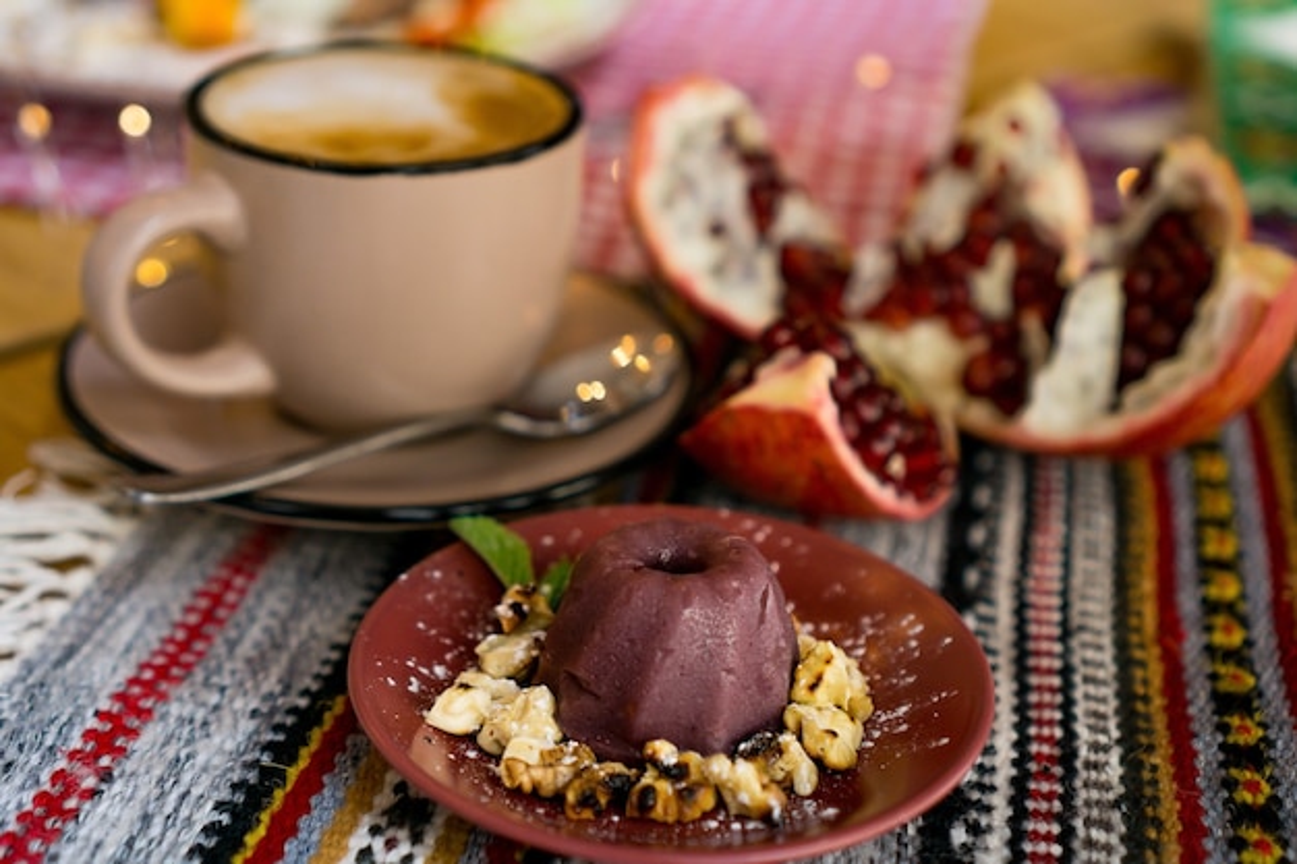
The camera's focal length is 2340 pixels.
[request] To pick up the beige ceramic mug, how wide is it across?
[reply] The beige ceramic mug: about 0.092 metres.
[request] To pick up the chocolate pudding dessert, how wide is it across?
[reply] The chocolate pudding dessert: about 0.051 metres.
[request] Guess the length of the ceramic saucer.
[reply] It's 0.147 metres long.
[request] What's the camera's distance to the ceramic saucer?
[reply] Roughly 0.566 metres from the viewpoint.
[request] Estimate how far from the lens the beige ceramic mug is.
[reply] Maybe 0.550 metres.
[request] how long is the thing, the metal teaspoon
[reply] It's about 0.144 metres long.
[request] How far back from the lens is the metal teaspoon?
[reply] 0.591 metres.
